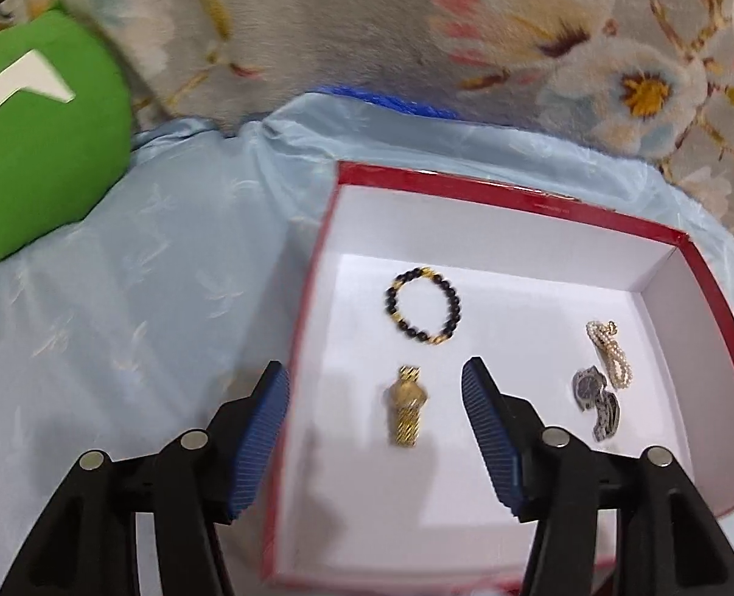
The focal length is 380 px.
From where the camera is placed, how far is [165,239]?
0.290m

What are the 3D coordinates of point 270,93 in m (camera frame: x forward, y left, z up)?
(0.365, 0.110, 0.227)

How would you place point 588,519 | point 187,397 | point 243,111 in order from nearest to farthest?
point 588,519
point 187,397
point 243,111

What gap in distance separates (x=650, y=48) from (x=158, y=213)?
1.726 ft

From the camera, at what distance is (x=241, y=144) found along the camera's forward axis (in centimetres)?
34.4

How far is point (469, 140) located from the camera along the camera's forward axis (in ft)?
1.116

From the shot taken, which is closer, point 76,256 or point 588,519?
point 588,519

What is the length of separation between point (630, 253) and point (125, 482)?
37.4cm

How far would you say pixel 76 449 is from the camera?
0.593 ft

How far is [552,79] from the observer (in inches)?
12.43

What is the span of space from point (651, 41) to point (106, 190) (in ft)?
2.029

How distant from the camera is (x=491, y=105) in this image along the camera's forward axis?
0.362 m

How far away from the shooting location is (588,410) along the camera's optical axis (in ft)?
0.791

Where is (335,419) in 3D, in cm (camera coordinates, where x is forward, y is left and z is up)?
(22.7, 2.0, -7.6)

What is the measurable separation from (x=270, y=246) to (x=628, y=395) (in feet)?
1.071

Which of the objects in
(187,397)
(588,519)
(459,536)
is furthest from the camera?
(187,397)

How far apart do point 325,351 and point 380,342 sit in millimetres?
39

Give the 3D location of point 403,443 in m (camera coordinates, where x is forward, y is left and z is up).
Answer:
(0.219, -0.022, -0.090)

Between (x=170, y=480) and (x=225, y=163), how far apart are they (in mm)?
329

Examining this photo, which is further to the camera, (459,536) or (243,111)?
(243,111)

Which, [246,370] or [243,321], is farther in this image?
[243,321]

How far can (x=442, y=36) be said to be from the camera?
297 millimetres

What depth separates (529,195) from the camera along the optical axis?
0.251 m
